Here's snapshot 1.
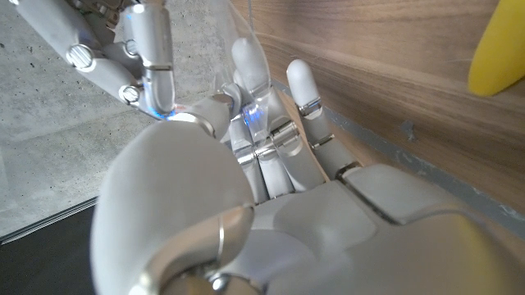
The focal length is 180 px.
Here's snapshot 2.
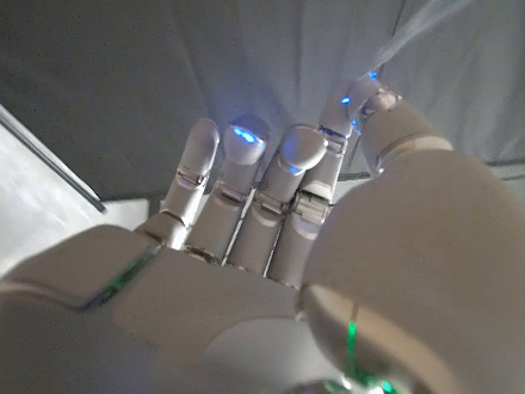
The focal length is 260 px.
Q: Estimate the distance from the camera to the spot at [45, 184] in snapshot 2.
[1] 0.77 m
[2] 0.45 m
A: [1] 0.77 m
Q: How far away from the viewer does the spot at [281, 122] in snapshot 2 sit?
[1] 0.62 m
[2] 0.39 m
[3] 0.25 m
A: [1] 0.62 m
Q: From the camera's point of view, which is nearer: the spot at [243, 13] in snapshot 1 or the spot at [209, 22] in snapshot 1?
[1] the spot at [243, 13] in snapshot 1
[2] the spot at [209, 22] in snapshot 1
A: [1] the spot at [243, 13] in snapshot 1
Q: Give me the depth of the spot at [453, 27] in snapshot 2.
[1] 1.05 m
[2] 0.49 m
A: [2] 0.49 m
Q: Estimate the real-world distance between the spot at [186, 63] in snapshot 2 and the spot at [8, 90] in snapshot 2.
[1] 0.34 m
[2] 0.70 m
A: [1] 0.34 m
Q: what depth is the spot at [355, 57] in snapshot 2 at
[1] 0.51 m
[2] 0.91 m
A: [1] 0.51 m
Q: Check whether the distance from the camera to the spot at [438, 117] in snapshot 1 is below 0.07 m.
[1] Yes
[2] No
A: [2] No
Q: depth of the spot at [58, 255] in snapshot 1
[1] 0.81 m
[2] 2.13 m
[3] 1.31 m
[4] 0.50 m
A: [4] 0.50 m
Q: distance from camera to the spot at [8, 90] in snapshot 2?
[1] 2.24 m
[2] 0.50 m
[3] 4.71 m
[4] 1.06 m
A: [2] 0.50 m
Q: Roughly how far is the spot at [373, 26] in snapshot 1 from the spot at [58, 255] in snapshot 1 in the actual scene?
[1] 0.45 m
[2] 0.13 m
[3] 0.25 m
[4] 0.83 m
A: [4] 0.83 m
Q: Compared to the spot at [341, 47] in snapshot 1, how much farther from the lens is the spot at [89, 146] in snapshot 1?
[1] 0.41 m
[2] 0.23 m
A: [1] 0.41 m
